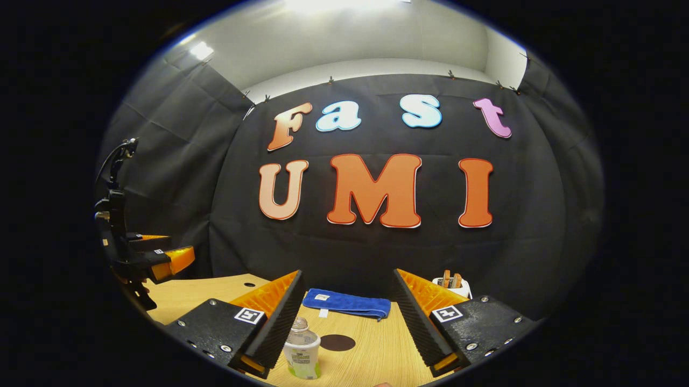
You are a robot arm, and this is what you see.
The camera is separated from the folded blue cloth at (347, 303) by 50.4 centimeters.
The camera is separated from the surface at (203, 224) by 64.0 centimeters.
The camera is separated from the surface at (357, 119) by 74.6 centimeters.
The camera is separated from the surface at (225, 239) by 69.3 centimeters.
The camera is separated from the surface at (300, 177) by 69.7 centimeters.
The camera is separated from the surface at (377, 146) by 66.6 centimeters.
